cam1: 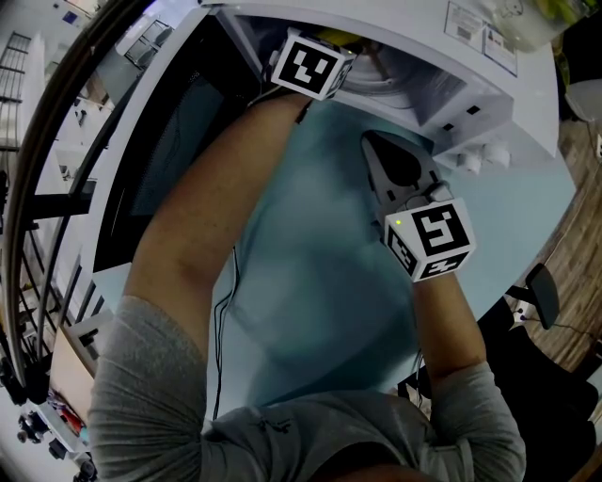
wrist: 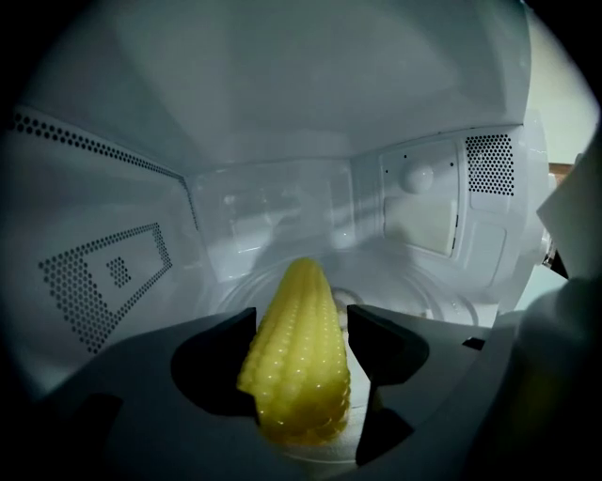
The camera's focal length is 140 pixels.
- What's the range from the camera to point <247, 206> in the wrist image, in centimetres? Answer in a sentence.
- From the lens, point <247, 206> in the wrist image is about 21.6 centimeters away.
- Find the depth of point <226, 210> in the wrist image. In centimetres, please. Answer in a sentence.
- The camera sees point <226, 210> in the wrist image at a depth of 20.6 centimeters.
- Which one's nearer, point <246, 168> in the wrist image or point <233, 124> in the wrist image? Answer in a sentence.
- Of point <246, 168> in the wrist image and point <233, 124> in the wrist image, the shallower in depth is point <233, 124> in the wrist image.
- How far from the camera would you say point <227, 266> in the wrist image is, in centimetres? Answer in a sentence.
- The distance between the lens and point <227, 266> in the wrist image is 21.3 centimeters.
